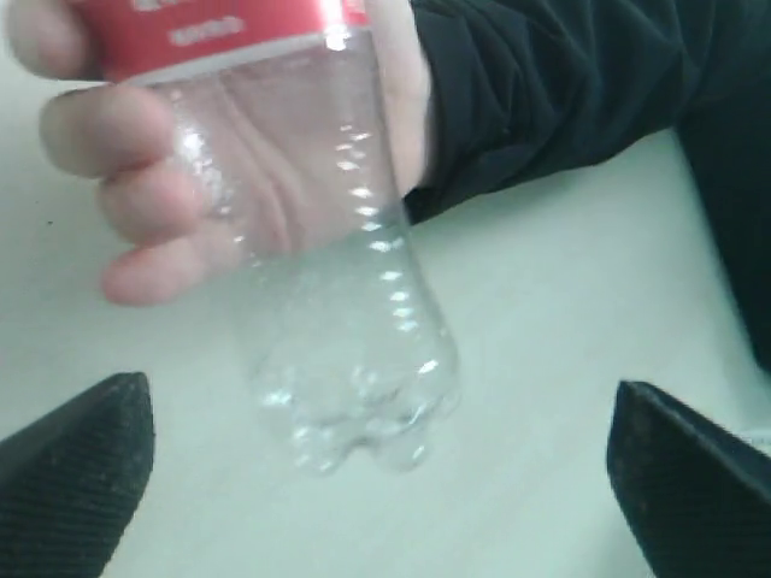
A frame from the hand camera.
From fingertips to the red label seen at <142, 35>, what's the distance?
roughly 4 in
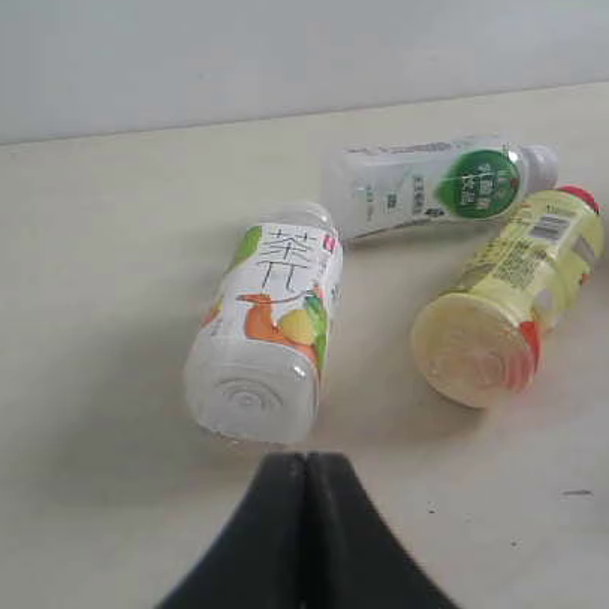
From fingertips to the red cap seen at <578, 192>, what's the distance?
roughly 17 in
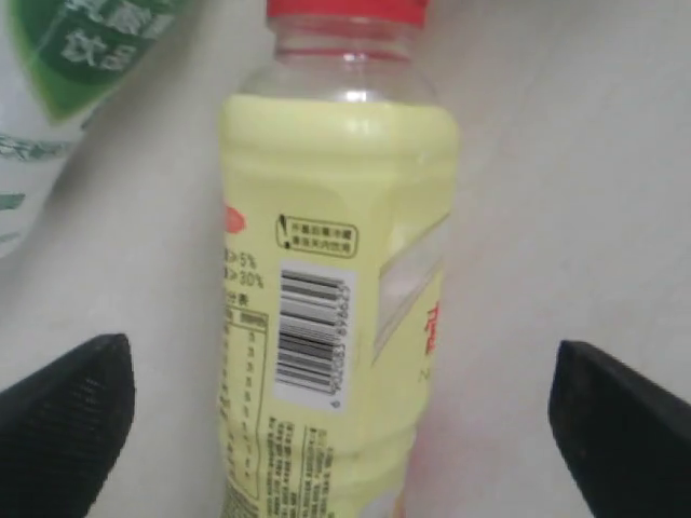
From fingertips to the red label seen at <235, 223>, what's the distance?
roughly 2 in
